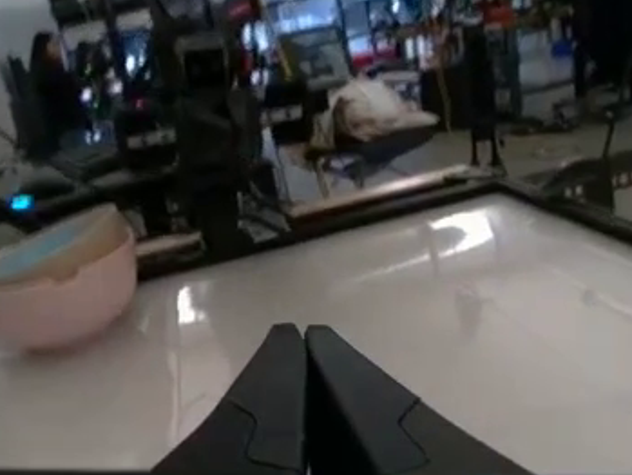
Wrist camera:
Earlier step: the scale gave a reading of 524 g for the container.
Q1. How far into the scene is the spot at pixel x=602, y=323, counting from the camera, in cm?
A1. 46.5

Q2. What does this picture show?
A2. A dark two-fingered gripper points over a glossy white table with stacked bowls at the left, and a cluttered, blurry room lies behind it.

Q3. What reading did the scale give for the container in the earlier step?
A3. The scale gave a reading of 524 g.

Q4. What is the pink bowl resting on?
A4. The pink bowl is resting on a shiny white tabletop.

